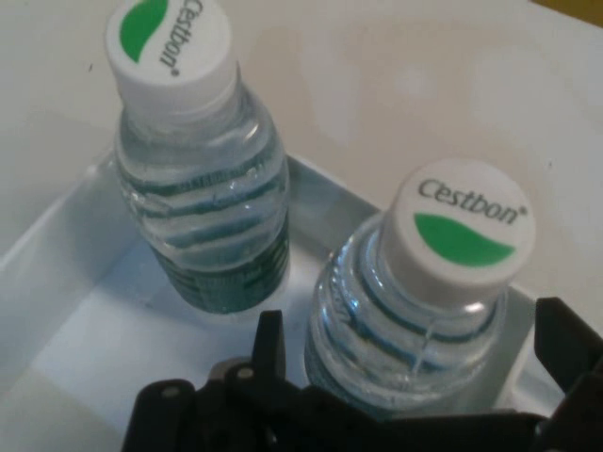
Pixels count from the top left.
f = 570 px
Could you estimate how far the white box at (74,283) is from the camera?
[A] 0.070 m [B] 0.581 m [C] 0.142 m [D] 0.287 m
D
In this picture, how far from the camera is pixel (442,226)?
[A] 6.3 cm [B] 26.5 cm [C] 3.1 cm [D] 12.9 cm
D
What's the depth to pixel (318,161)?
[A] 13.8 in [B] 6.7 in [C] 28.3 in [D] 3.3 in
A
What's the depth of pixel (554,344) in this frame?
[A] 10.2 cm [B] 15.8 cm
B
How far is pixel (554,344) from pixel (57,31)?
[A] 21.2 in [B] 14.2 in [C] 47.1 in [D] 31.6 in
B
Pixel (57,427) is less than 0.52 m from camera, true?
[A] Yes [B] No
A
